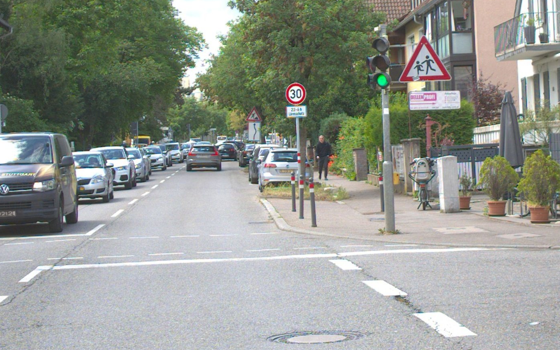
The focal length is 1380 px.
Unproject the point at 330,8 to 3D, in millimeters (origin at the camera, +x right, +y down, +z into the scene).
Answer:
(1399, -4564, 38015)

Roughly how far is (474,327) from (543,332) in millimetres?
648

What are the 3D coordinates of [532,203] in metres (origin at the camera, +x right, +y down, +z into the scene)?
(5.27, 0.59, 28.81)

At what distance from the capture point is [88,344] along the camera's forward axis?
10911 mm

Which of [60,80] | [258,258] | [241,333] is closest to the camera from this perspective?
[241,333]

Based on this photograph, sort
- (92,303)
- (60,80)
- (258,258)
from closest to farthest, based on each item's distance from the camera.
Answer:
(92,303)
(258,258)
(60,80)

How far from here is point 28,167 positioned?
26.0m

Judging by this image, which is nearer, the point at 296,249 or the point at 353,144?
the point at 296,249

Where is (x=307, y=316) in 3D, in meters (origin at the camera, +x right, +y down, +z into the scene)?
(0.24, 1.25, 12.34)

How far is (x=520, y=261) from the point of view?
17502 mm

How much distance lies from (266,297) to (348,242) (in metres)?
7.93

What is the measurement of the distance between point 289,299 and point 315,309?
102cm

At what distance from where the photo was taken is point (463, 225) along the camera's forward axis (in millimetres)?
25388

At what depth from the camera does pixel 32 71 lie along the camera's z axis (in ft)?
244

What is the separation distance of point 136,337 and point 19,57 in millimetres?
62988

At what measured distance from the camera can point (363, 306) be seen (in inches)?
511

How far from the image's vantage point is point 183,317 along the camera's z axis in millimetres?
12556

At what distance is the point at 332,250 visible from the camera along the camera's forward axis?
2045cm

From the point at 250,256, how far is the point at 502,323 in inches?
329

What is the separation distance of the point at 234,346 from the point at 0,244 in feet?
46.4

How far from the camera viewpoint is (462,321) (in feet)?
38.2

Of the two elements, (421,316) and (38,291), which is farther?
(38,291)

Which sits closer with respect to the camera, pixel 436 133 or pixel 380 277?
pixel 380 277
